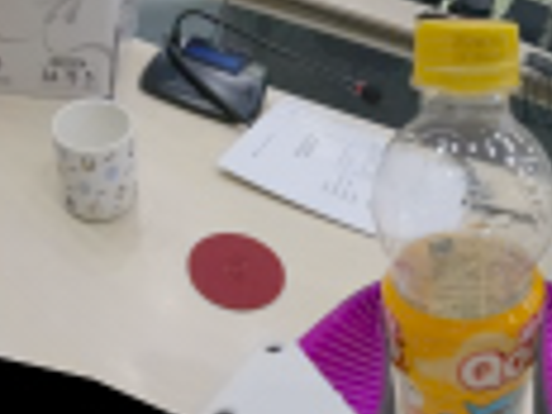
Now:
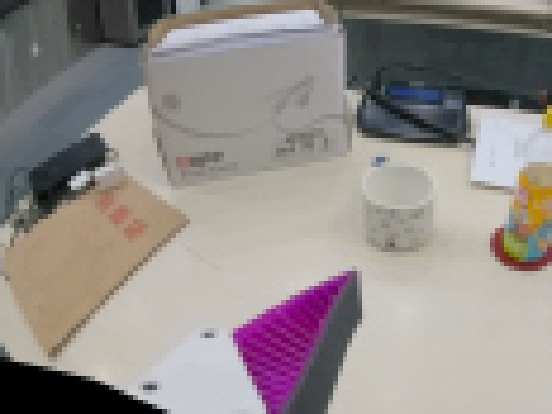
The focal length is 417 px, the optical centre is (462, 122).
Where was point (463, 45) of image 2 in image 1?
[355, 65]
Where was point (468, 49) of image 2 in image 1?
[359, 72]
